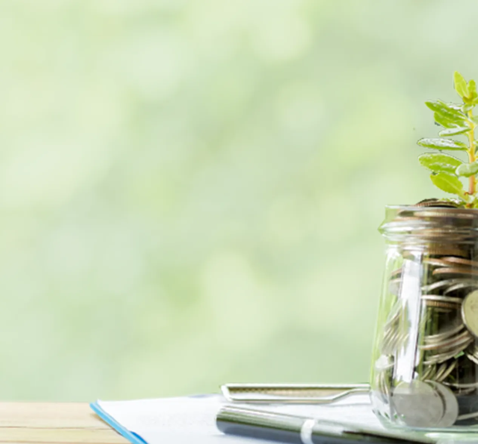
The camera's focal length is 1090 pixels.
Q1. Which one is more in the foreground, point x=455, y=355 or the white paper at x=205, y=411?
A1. Point x=455, y=355

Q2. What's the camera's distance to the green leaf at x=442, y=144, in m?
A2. 0.518 meters

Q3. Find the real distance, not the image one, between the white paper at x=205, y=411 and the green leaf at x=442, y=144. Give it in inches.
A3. 7.5 inches

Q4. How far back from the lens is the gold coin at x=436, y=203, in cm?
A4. 51.0 centimeters

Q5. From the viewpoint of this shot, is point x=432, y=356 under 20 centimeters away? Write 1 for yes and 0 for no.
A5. 0

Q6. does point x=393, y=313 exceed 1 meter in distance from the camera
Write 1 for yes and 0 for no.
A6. 0

